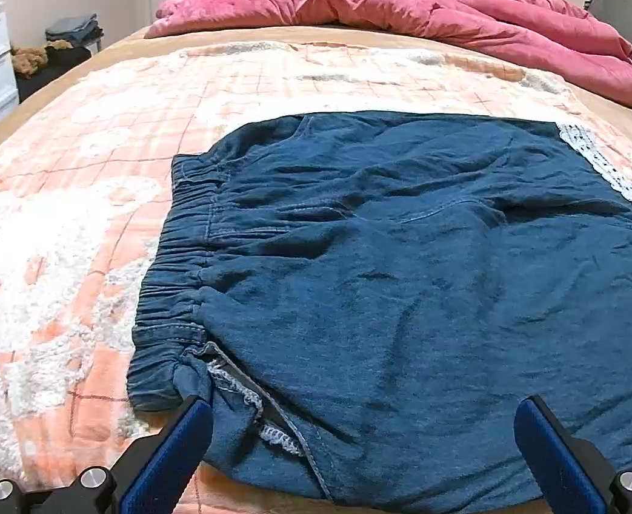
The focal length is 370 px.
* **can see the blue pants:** yep
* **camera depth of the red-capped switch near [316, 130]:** not in view
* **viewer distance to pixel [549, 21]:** 33.5 inches
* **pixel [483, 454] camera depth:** 5.3 inches
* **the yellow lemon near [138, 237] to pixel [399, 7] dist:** no yellow lemon visible
